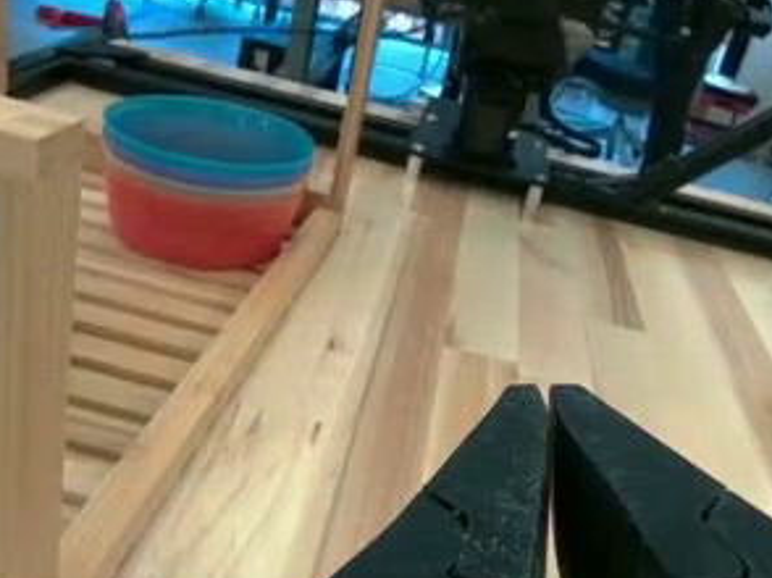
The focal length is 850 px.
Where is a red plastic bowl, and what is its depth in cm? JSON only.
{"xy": [216, 232], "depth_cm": 48.0}
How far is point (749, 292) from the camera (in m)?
0.71
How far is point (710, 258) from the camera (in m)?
0.76
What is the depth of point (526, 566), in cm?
6.2
